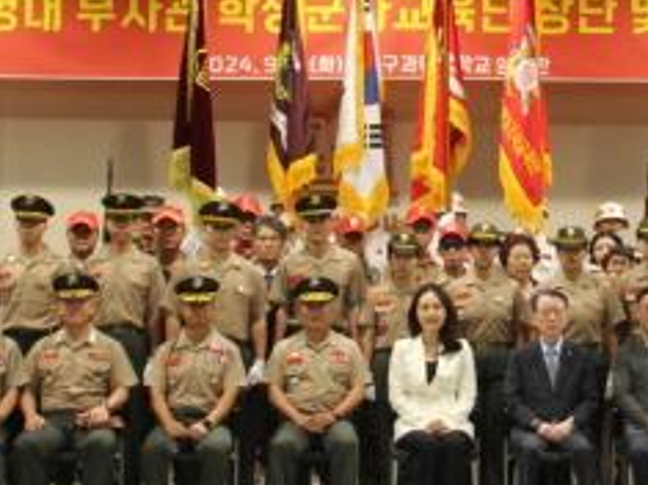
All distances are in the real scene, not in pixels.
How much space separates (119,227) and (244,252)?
101 cm

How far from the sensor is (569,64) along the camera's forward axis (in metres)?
10.8

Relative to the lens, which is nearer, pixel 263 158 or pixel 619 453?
pixel 619 453

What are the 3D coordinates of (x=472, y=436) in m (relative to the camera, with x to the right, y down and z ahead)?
(0.67, 0.87, 8.03)

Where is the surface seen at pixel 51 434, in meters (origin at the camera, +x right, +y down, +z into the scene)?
(-1.21, 0.85, 7.96)

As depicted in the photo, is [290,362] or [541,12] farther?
[541,12]

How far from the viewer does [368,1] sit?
1055 centimetres

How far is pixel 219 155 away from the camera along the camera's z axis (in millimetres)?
11432

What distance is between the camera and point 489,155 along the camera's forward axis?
37.5 ft

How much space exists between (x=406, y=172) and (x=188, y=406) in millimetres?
3513

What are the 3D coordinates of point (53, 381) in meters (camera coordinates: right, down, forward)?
(-1.22, 0.63, 8.14)

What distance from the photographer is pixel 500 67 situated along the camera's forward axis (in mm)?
10826

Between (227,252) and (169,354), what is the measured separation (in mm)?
775

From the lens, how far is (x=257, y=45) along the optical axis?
10836 mm

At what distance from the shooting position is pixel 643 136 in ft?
37.6

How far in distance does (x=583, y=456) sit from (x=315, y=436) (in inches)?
47.0

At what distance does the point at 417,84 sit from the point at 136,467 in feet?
12.4

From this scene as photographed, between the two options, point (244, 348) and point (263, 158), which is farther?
point (263, 158)

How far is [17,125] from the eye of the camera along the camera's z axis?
1151cm

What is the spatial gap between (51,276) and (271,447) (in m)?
1.55

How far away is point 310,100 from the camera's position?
1102 cm
